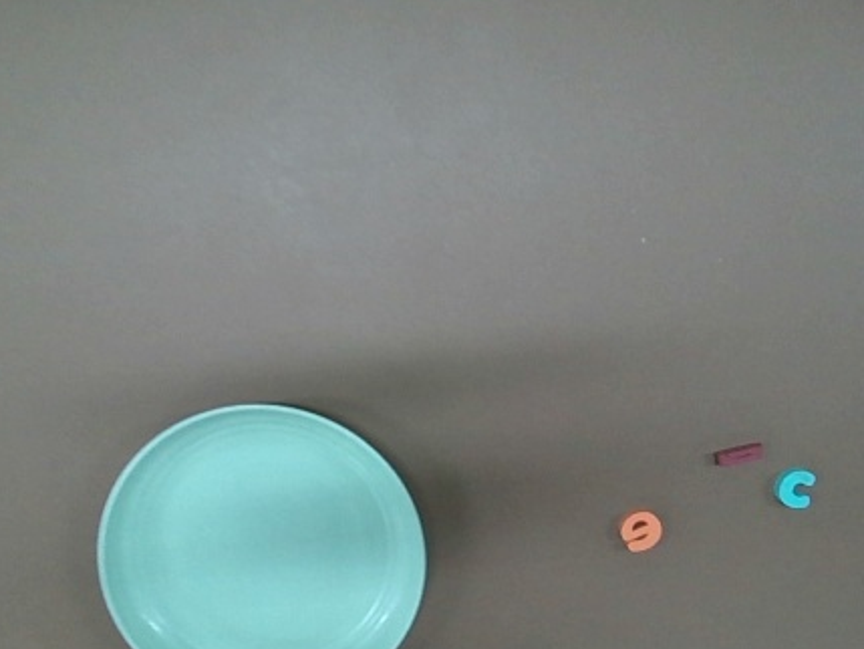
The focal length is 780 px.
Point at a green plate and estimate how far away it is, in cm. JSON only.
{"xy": [264, 557], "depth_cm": 49.2}
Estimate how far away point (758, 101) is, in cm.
44.6
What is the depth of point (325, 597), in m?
0.496
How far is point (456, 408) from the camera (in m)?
0.480
